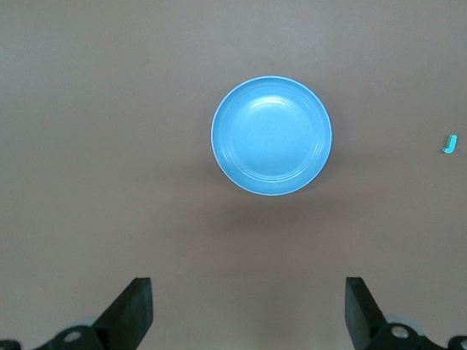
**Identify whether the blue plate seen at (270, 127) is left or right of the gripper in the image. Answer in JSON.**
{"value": "right"}

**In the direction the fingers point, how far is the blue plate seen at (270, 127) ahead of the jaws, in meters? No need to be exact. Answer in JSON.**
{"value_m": 0.40}

